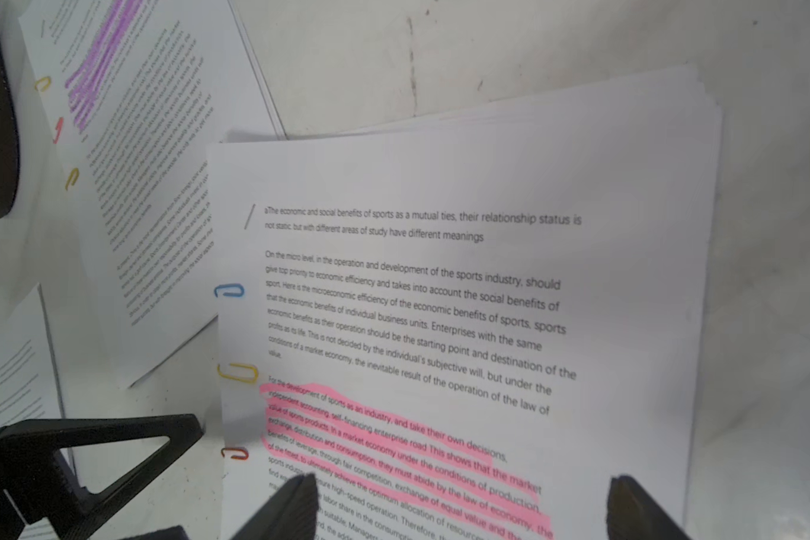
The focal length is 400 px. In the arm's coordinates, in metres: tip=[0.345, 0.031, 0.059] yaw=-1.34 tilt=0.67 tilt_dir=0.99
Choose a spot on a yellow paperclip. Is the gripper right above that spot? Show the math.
Yellow paperclip: pixel (253, 369)
Spot straight below the gripper: (526, 432)
Gap right in the image ~ -0.151 m
Gap up in the image ~ 0.002 m
Image right, in the arm's axes = (cos(yaw), sin(yaw)) = (cos(-1.34), sin(-1.34)) = (0.229, -0.973)
Image up, in the arm's axes = (-sin(yaw), cos(yaw)) = (0.973, 0.229)
Move = gap right * image right + gap up * image up = -0.151 * (0.229, -0.973) + 0.002 * (0.973, 0.229) = (-0.033, 0.147) m
Target = tip + move = (0.345, 0.031) + (-0.033, 0.147) = (0.312, 0.178) m
Distance to move = sqrt((-0.033)**2 + 0.147**2) = 0.151 m
Lined up (within 0.02 m)? 0.151 >= 0.02, so no
